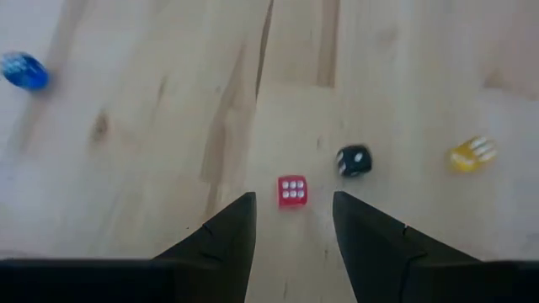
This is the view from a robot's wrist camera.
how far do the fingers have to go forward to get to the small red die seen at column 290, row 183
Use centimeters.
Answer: 2.7 centimeters
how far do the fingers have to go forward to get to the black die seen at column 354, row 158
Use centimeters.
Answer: 2.8 centimeters
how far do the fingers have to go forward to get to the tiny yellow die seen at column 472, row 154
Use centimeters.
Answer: 3.6 centimeters
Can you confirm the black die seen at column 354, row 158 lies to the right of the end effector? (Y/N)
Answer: Y
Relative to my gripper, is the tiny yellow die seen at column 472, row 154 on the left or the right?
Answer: Right
